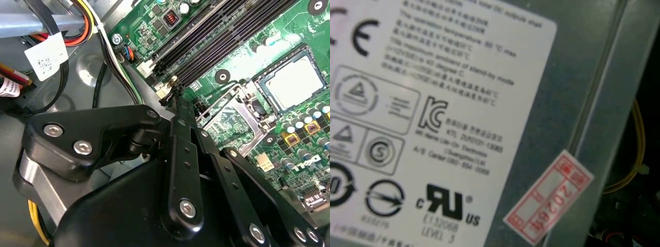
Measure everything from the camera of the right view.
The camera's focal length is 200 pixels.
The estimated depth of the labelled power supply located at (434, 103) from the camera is 31 millimetres.
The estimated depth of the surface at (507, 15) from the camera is 32 millimetres.
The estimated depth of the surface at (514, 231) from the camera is 32 millimetres.
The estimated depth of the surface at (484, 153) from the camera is 32 millimetres.
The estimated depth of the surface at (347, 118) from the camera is 30 millimetres.
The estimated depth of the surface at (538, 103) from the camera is 33 millimetres.
